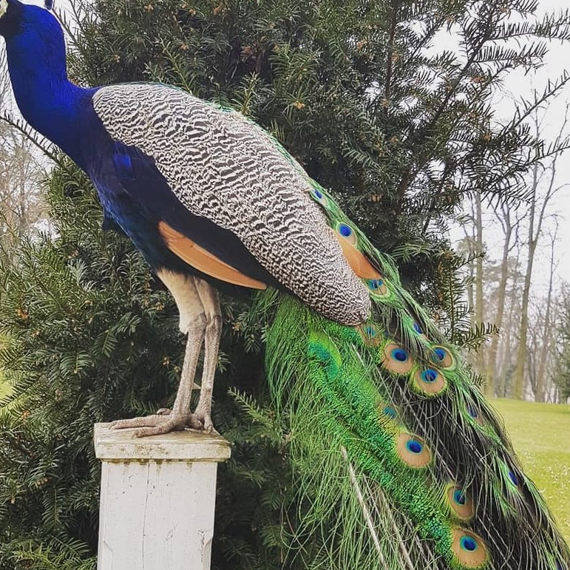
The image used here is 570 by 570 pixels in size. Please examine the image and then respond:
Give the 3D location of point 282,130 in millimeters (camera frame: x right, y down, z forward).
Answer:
(-11, -577, 2383)

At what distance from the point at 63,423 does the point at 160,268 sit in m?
0.92

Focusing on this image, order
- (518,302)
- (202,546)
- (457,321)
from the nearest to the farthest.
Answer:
(202,546) < (457,321) < (518,302)

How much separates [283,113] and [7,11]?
105 cm

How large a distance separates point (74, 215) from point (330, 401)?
130 cm

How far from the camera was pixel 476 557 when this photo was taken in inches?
65.9

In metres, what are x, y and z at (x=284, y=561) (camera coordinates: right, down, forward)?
(0.00, 0.91, 2.03)

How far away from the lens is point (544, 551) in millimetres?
1714

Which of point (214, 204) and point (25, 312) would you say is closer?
point (214, 204)

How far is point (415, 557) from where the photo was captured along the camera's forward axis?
1660 mm

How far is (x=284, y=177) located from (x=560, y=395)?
18.0m

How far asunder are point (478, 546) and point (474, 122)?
1563 millimetres

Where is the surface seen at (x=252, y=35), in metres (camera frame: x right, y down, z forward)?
(-0.12, -0.95, 2.45)

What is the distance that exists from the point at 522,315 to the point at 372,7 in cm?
1519

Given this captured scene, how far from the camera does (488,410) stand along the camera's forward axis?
6.31 ft

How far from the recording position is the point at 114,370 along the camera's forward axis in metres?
2.20

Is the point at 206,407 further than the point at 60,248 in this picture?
No

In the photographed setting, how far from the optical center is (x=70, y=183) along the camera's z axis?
8.24ft

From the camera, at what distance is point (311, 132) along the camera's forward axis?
2442mm

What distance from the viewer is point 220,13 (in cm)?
236

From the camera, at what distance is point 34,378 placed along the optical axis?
2.38 meters

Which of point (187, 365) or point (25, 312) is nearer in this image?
point (187, 365)

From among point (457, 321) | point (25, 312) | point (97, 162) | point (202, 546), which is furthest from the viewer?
point (457, 321)
